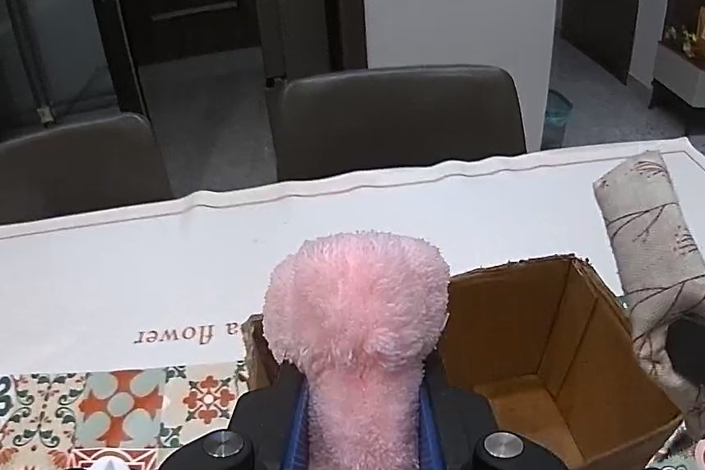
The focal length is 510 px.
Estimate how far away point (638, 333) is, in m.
0.135
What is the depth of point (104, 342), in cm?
49.2
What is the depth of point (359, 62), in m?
1.448
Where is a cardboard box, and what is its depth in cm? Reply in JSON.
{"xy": [539, 337], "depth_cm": 38.8}
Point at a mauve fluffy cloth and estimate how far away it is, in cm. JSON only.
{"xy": [356, 307], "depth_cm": 9.0}
